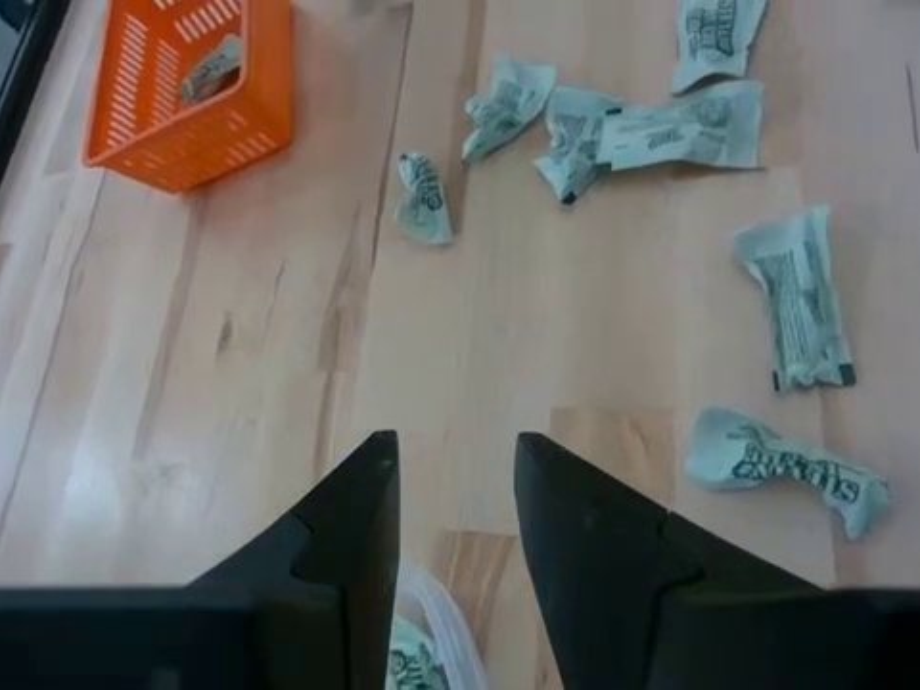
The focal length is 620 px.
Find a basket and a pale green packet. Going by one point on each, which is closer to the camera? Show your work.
Basket: at (169, 142), depth ≈ 32.9 cm
Pale green packet: at (744, 453), depth ≈ 19.0 cm
Depths: 19.0 < 32.9
Closer to the camera: pale green packet
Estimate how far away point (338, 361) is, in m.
0.285
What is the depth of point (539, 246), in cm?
25.9
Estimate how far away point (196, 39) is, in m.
0.418
